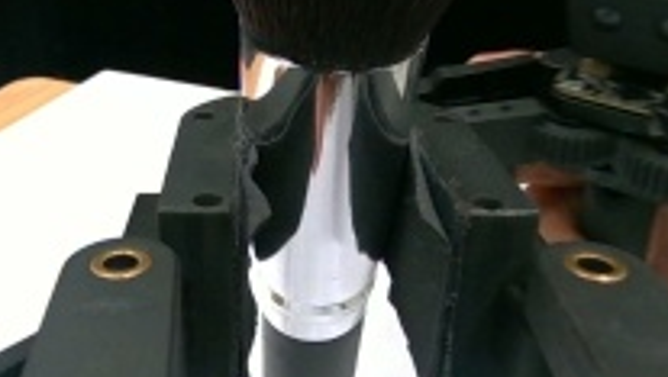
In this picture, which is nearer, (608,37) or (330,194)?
(330,194)

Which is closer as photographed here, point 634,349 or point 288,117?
point 634,349

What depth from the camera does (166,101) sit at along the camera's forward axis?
58.3 cm

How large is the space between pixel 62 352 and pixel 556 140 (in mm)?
191

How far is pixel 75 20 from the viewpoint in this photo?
126.6cm

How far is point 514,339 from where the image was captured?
0.09m

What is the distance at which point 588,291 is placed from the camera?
74mm

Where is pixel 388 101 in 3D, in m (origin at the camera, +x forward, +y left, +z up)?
(0.091, -0.007, 0.011)

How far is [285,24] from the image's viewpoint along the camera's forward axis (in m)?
0.08

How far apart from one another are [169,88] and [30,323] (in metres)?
0.30

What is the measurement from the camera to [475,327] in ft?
0.28

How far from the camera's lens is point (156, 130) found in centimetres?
53.6

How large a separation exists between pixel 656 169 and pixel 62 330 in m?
0.19

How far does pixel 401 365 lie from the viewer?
332 millimetres

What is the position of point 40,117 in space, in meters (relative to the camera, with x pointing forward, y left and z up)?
(0.552, 0.241, 0.058)

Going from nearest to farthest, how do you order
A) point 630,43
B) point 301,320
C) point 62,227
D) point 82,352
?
point 82,352, point 301,320, point 630,43, point 62,227

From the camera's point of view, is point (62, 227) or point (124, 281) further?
point (62, 227)

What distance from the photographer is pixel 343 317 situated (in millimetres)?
109

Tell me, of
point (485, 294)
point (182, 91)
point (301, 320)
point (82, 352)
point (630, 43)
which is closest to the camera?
point (82, 352)

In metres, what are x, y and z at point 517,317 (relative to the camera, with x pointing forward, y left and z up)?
(0.083, -0.021, -0.015)

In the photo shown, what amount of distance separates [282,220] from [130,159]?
0.42m

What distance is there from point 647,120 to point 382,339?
176mm
